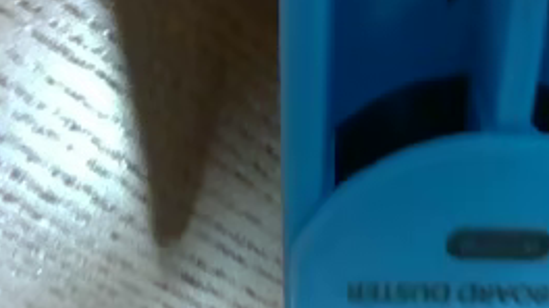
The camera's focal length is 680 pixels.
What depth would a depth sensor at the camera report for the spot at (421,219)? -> 7.7 centimeters.
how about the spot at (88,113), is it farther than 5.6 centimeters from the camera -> Yes.
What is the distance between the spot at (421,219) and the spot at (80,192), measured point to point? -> 5.8 centimeters.
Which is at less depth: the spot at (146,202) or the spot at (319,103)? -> The spot at (319,103).
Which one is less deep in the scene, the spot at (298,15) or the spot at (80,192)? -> The spot at (298,15).
